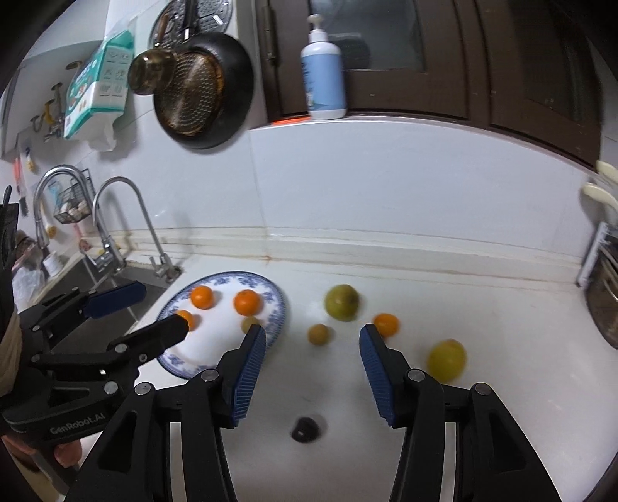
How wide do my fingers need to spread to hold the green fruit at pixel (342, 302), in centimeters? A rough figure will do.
5 cm
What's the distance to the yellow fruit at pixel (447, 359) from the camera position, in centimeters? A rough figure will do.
21 cm
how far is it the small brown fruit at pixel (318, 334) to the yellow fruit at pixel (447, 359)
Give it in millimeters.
155 mm
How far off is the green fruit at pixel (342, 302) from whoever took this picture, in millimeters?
300 mm
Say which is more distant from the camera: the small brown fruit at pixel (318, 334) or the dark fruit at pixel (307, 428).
The small brown fruit
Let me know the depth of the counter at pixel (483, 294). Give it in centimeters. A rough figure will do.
32 cm
